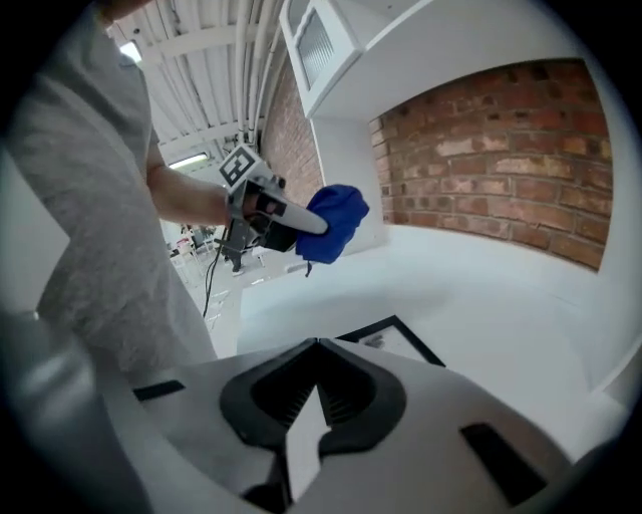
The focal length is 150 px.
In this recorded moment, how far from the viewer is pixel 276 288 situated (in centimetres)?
42.9

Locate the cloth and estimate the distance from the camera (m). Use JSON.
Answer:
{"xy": [336, 222], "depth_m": 0.201}

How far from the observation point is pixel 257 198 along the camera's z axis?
19.1cm

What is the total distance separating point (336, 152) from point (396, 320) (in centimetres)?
53.0

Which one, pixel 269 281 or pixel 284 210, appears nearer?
pixel 284 210

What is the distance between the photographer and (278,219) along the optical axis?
7.78 inches

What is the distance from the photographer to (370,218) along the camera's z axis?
1.894 feet

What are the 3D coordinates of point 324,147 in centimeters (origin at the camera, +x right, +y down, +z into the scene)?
(1.1, -37.7, 43.2)

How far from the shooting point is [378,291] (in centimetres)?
32.2

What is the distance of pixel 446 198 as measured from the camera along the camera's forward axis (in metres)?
0.387

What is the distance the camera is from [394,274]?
14.66 inches

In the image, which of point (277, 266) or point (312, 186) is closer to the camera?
point (277, 266)

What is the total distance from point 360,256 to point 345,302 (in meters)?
0.258

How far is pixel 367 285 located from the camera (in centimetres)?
35.5

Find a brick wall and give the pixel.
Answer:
(502, 152)

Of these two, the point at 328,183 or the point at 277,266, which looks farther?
the point at 277,266

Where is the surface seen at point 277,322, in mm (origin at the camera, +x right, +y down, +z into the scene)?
(-90, 128, 292)

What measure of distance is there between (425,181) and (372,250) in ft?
1.051

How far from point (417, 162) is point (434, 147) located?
0.083 meters
